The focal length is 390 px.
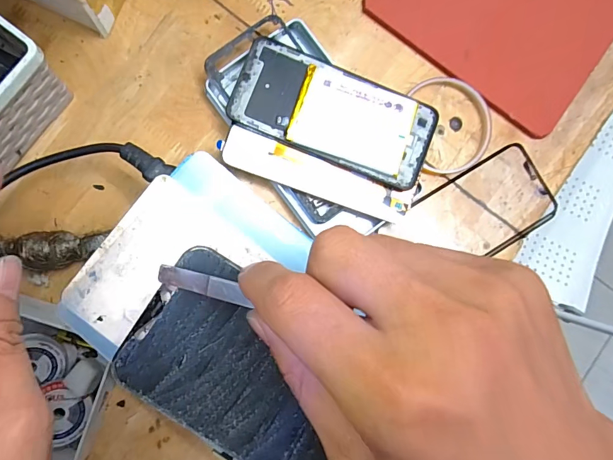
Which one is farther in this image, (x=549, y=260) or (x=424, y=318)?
(x=549, y=260)

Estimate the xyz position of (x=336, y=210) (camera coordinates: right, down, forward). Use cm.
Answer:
(2.4, -1.6, 33.2)

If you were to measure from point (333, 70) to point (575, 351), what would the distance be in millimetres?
1196

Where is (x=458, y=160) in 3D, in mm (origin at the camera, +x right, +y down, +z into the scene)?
(131, -60, 358)

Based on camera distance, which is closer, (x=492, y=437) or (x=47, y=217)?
(x=492, y=437)

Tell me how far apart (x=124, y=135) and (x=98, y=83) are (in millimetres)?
47

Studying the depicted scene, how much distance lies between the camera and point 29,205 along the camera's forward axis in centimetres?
29.4

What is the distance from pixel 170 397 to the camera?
0.18m

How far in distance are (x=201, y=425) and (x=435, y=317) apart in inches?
4.91

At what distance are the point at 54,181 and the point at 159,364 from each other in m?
0.21

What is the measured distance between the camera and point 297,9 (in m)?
0.34

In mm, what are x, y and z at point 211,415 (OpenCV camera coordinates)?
(-45, 87, 181)

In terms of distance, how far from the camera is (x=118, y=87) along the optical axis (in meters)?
0.31

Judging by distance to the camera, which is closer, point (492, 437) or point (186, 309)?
point (492, 437)

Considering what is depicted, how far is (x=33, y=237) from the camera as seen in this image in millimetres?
278

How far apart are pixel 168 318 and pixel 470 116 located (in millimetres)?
308

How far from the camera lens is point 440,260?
0.14 meters

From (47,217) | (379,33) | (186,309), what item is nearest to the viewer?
(186,309)

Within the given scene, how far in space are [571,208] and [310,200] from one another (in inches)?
22.55

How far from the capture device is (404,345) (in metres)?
0.12

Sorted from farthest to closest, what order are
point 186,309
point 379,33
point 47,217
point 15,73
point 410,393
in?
point 379,33 > point 47,217 > point 15,73 > point 186,309 > point 410,393

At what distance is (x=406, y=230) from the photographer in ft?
1.13

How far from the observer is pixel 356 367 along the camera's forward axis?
112 millimetres
